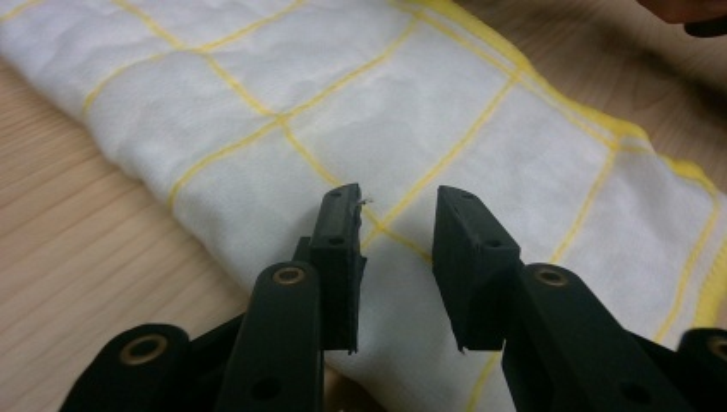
[request] Is the spot at pixel x=345, y=189 more remote from the camera than the spot at pixel x=463, y=79?
[reply] no
[request] how far is the spot at pixel x=556, y=141 from the spot at pixel x=345, y=189 in real life
[reply] 9.7 cm
[request] How far is it from the spot at pixel x=463, y=79 over to the spot at pixel x=391, y=145?
[reply] 5.0 cm
[request] What's the z-distance of the spot at pixel x=26, y=212 from the camera?
[reply] 10.5 cm
[request] Please report the distance between the lens and the spot at pixel x=556, y=141.
[reply] 14.6 cm
